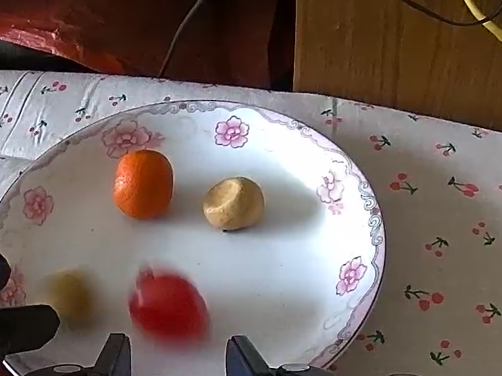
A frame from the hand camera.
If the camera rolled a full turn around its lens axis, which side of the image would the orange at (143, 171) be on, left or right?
left

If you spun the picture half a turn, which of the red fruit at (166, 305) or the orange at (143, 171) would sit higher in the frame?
the red fruit

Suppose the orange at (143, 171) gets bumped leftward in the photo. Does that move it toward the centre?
no

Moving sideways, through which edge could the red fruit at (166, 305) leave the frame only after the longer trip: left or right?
right

